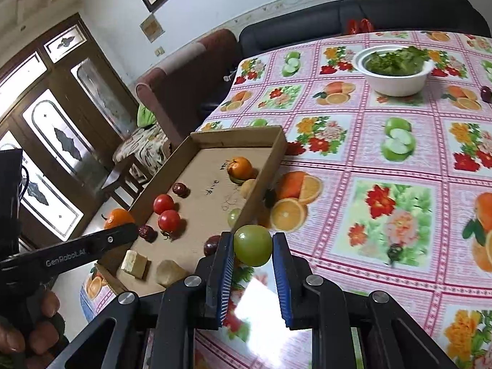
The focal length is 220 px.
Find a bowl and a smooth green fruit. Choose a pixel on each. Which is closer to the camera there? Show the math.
Bowl: pixel (404, 86), depth ~ 25.2 cm
Smooth green fruit: pixel (252, 240), depth ~ 11.5 cm
Comparison: 11.5 < 25.2
Closer to the camera: smooth green fruit
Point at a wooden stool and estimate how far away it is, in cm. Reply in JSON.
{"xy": [118, 178], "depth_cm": 154.0}
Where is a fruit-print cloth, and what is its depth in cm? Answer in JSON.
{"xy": [428, 222], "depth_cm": 15.8}
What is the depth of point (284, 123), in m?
0.372
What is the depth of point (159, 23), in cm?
179.8
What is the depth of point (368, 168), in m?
0.236
